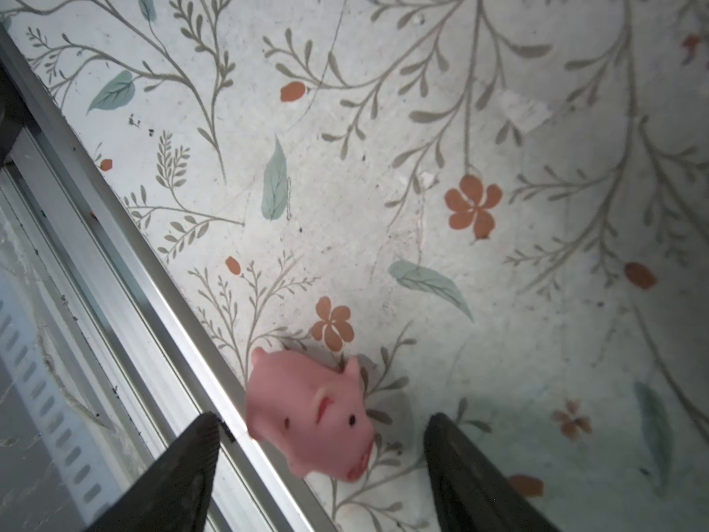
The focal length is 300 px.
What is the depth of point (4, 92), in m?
0.168
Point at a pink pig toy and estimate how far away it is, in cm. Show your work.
Position in the image: (307, 414)
Edges: (246, 409), (369, 420)
Span in pixels = √((369 − 246)² + (420 − 409)²) = 123 px
True span ≈ 4.0 cm
Distance = focal length × true span / span in pixels = 300 × 4.0 / 123 = 9.8 cm
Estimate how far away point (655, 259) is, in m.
0.084
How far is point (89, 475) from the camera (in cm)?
16.5
